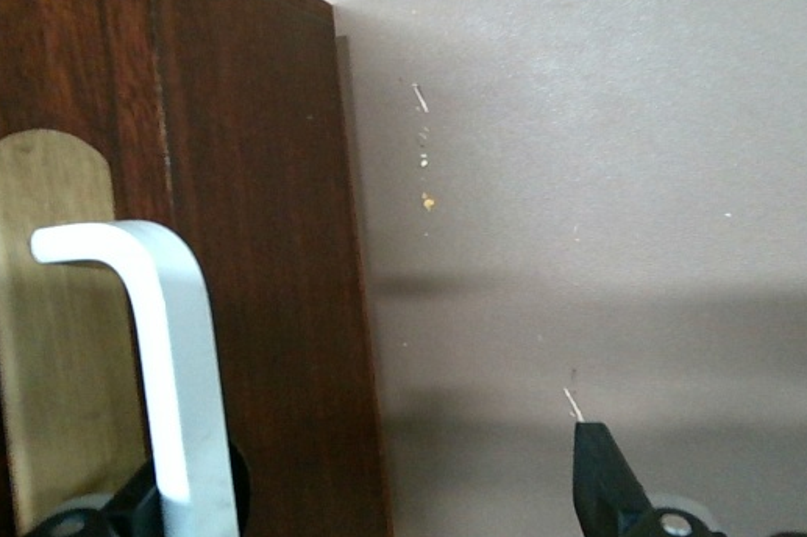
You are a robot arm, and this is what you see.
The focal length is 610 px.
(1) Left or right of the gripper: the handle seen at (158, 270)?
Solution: Relative to the end effector, the handle seen at (158, 270) falls on the left.
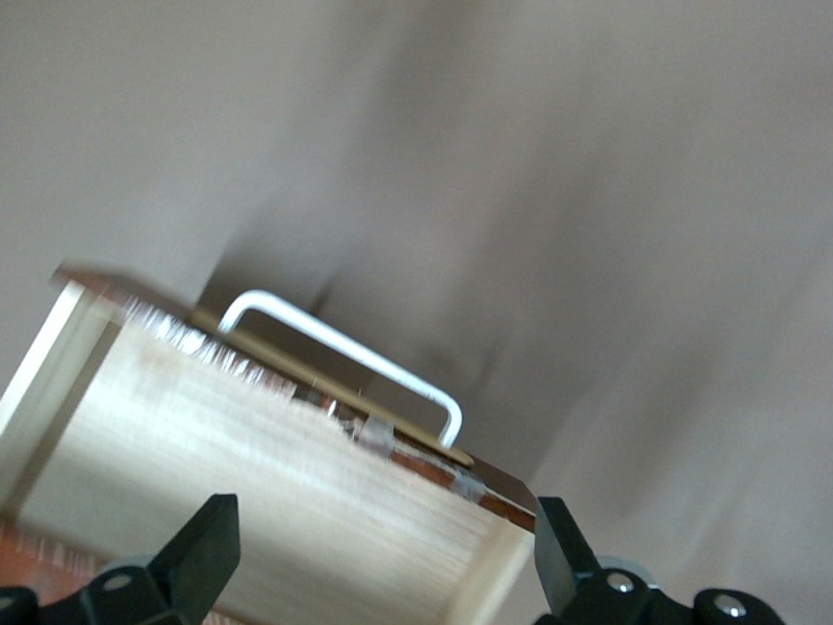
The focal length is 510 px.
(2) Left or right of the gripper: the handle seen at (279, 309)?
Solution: Relative to the end effector, the handle seen at (279, 309) falls on the left.
